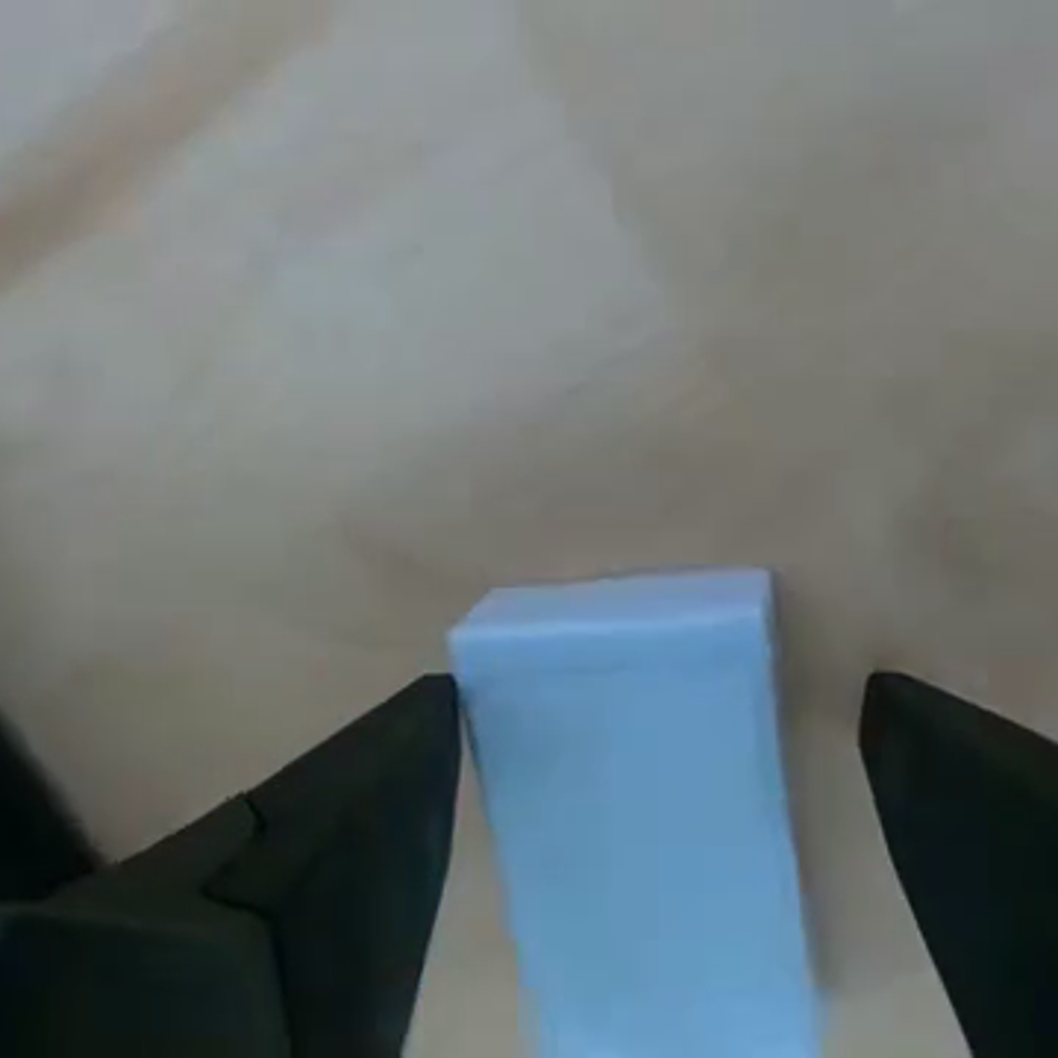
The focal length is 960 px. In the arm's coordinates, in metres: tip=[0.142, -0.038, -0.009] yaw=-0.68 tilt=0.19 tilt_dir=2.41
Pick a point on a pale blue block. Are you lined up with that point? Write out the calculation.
Pale blue block: pixel (627, 797)
Going straight down, the gripper lands at: (659, 705)
Gap right in the picture: about -0.002 m
Gap up in the picture: about -0.010 m
Picture right, in the arm's axes = (cos(yaw), sin(yaw)) = (cos(-0.68), sin(-0.68)) = (0.778, -0.629)
Picture up, in the arm's axes = (-sin(yaw), cos(yaw)) = (0.629, 0.778)
Move = gap right * picture right + gap up * picture up = -0.002 * (0.778, -0.629) + (-0.010) * (0.629, 0.778) = (-0.008, -0.007) m
Target = tip + move = (0.142, -0.038) + (-0.008, -0.007) = (0.134, -0.045) m
Distance to move = sqrt((-0.008)^2 + (-0.007)^2) = 0.011 m
Lined up (within 0.02 m)? 0.011 < 0.02, so yes
